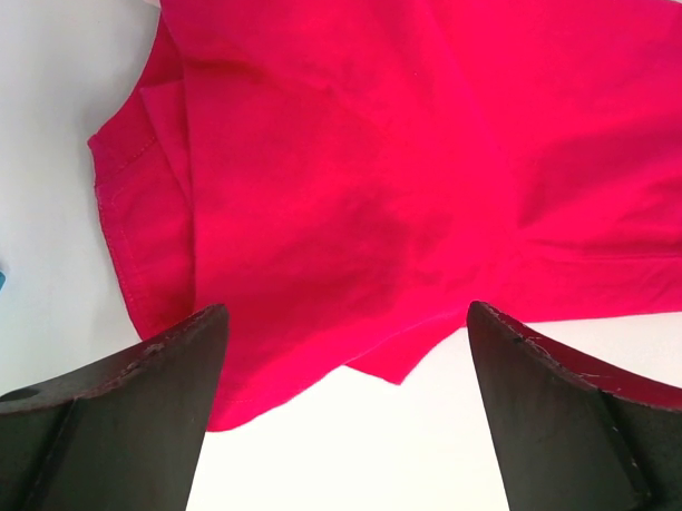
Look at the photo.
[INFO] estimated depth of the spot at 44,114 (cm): 19
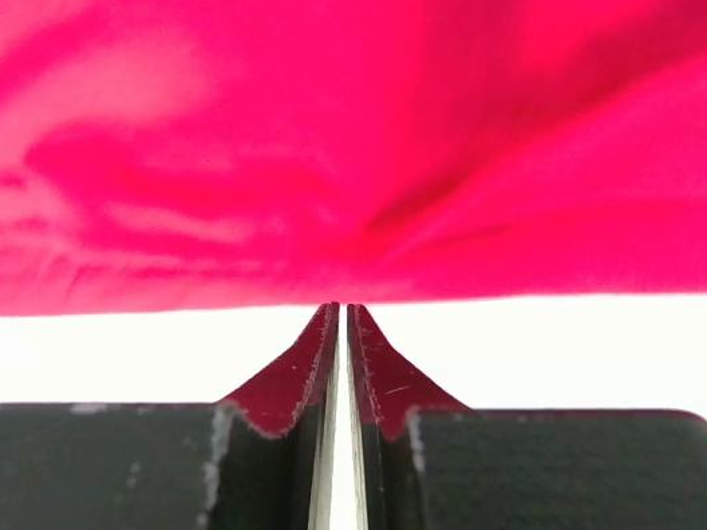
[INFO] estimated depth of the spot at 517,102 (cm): 13
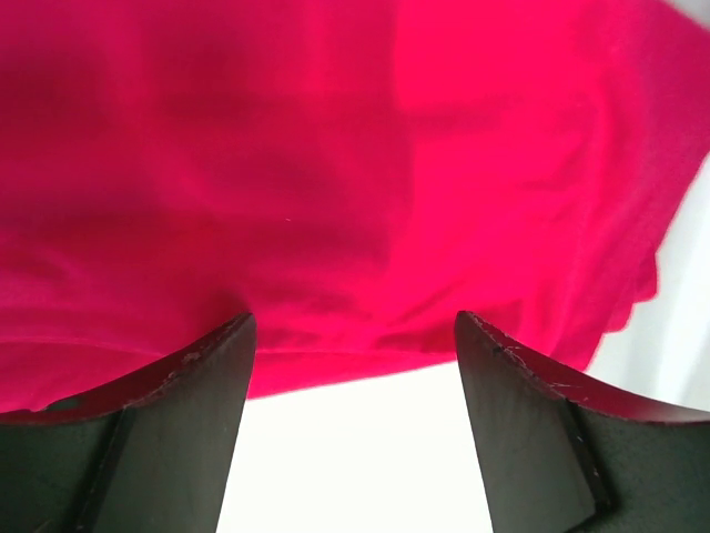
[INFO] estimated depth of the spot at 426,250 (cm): 17
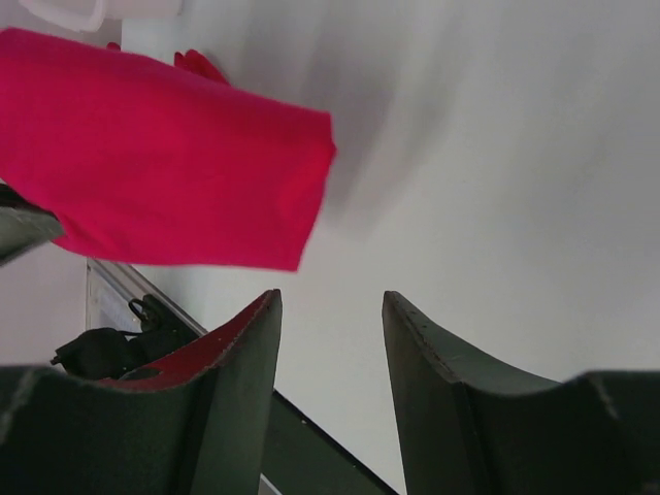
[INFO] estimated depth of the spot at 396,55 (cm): 32
